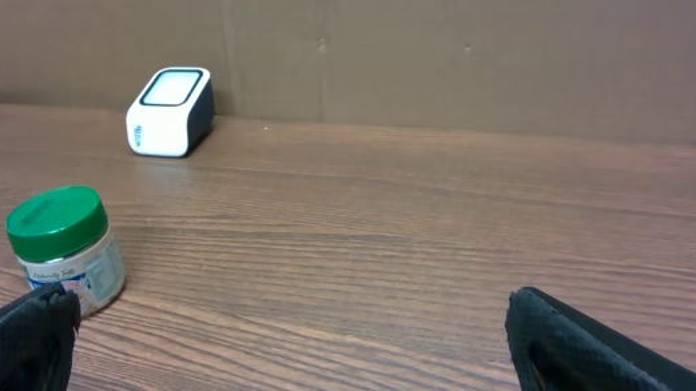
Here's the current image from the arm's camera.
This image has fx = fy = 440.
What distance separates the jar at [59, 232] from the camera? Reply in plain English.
The image puts the jar at [59, 232] at a depth of 11.7 in.
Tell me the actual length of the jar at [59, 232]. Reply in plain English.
A ruler laid along the jar at [59, 232] would read about 3.9 in.
